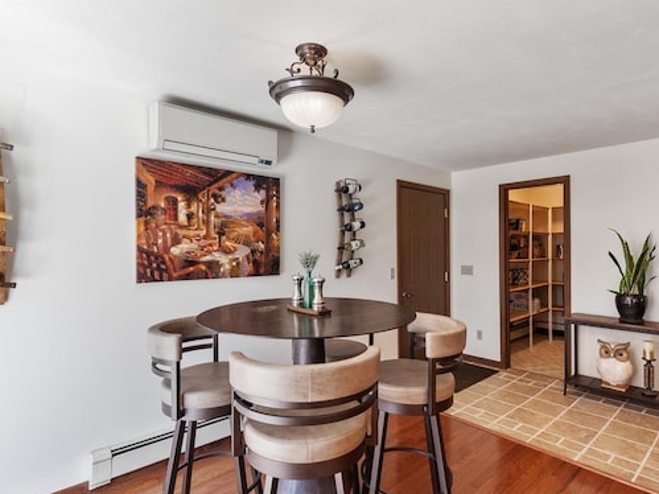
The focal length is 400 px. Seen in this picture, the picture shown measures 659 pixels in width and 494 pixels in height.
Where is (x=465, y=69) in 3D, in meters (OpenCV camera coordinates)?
(0.72, -0.93, 2.08)

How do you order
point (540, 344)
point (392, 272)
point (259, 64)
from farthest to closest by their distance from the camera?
point (540, 344)
point (392, 272)
point (259, 64)

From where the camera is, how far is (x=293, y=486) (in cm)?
170

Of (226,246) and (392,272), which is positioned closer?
(226,246)

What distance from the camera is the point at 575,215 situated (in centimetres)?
379

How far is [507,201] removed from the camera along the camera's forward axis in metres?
4.31

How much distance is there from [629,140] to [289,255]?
10.1 ft

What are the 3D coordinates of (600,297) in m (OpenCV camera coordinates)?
(2.55, 0.48, 3.60)

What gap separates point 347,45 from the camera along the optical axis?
1.83 metres

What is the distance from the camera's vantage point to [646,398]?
3.10 metres

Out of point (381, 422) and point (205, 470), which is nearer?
point (381, 422)

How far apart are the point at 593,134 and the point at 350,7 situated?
2.65 metres

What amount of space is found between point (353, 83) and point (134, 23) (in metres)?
1.10

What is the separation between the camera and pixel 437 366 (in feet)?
5.50

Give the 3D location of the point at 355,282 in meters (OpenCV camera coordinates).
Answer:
(0.25, 0.32, 3.60)

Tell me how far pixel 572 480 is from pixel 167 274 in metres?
2.69

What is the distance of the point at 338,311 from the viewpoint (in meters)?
1.92

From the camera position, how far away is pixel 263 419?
1.25 metres

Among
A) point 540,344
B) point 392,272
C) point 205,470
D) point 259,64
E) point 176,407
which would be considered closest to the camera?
point 176,407

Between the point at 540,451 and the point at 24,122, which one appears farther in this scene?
the point at 540,451

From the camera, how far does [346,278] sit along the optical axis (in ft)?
11.6

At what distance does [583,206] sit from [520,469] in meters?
2.59

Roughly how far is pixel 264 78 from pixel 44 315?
5.61ft
